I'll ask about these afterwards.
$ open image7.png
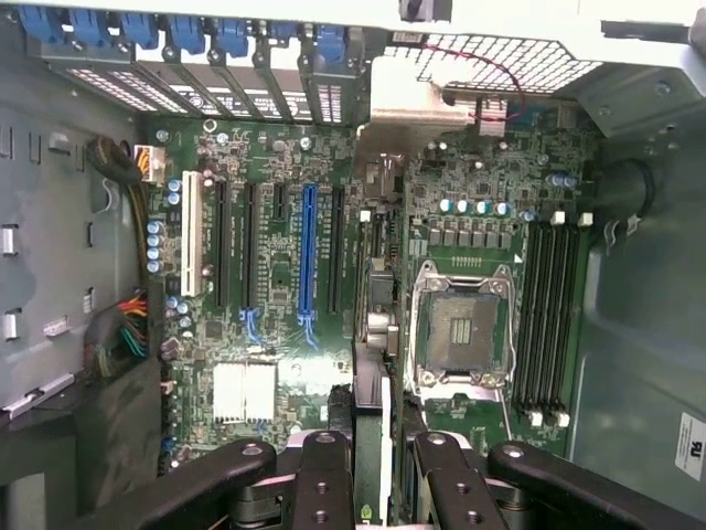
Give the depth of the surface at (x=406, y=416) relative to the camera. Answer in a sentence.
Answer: The depth of the surface at (x=406, y=416) is 0.131 metres.
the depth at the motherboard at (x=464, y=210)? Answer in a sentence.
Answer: The motherboard at (x=464, y=210) is at a depth of 0.313 metres.
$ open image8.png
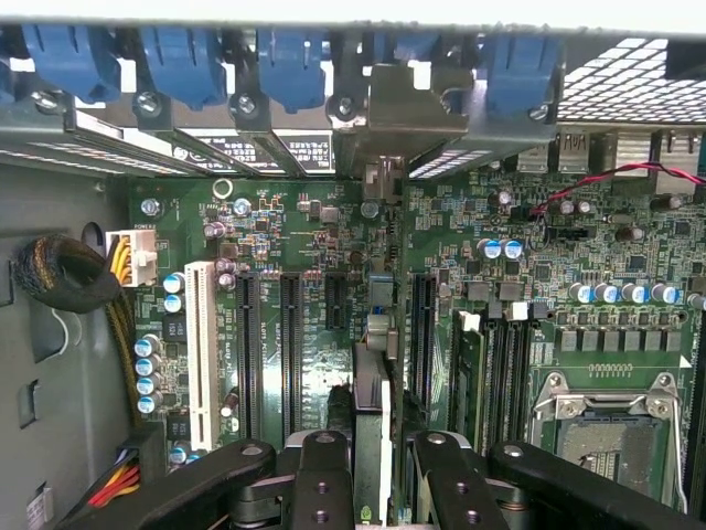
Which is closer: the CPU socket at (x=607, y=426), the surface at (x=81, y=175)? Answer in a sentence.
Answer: Of the two, the CPU socket at (x=607, y=426) and the surface at (x=81, y=175), the one nearest the camera is the surface at (x=81, y=175).
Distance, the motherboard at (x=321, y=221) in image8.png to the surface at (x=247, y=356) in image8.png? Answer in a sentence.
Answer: The Euclidean distance from the motherboard at (x=321, y=221) in image8.png to the surface at (x=247, y=356) in image8.png measures 0.073 metres.
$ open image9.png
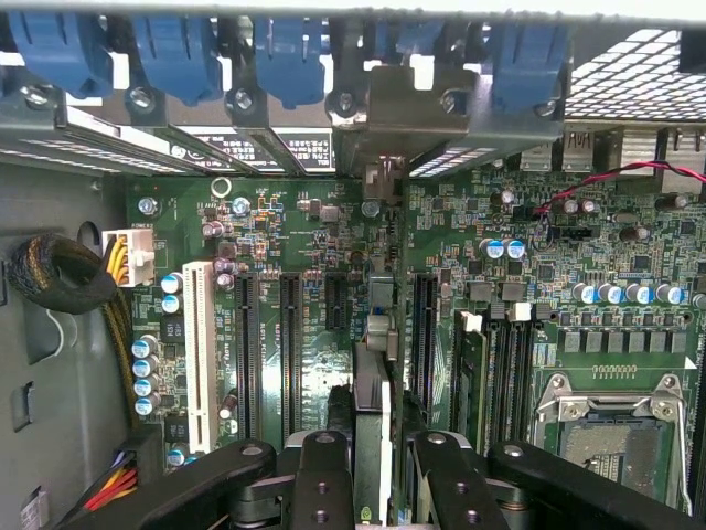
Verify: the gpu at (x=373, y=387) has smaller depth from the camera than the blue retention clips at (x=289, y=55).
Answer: no
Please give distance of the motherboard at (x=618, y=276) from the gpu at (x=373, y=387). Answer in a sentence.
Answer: The distance of the motherboard at (x=618, y=276) from the gpu at (x=373, y=387) is about 0.142 metres.
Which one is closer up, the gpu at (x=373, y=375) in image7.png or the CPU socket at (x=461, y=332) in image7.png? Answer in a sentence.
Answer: Depth-wise, of the gpu at (x=373, y=375) in image7.png and the CPU socket at (x=461, y=332) in image7.png, the nearer is the gpu.
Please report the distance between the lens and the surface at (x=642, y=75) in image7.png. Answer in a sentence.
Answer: The range from the camera to the surface at (x=642, y=75) in image7.png is 0.203 metres.
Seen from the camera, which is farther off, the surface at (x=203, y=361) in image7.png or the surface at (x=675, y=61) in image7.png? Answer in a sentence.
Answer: Ranking the surface at (x=203, y=361) in image7.png and the surface at (x=675, y=61) in image7.png by depth, the farther comes out as the surface at (x=203, y=361) in image7.png.
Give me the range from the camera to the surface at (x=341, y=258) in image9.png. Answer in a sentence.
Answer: The surface at (x=341, y=258) in image9.png is at a depth of 0.200 metres.
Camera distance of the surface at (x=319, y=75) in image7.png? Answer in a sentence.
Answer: The surface at (x=319, y=75) in image7.png lies at roughly 0.198 metres from the camera.
